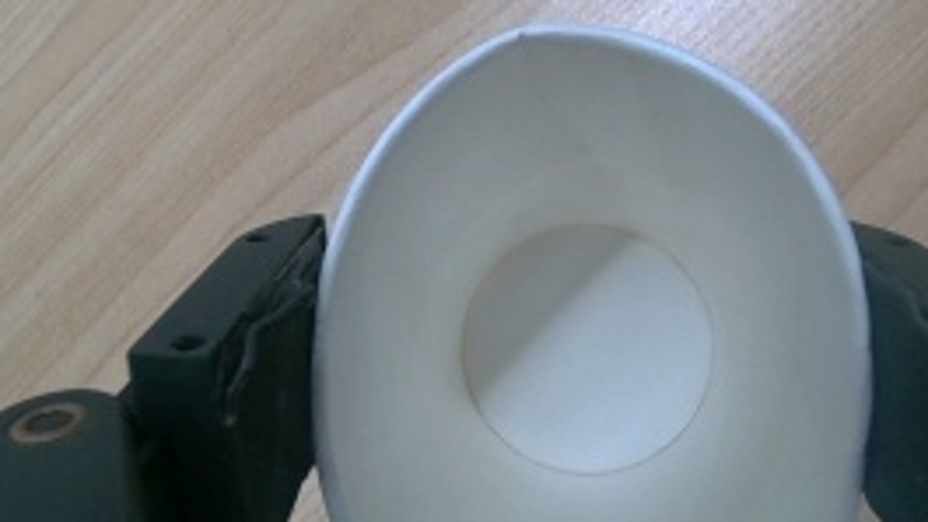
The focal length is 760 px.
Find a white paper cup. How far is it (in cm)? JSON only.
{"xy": [607, 411], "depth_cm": 14.7}
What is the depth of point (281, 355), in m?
0.080
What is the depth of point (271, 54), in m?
0.186
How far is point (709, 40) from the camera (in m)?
0.168
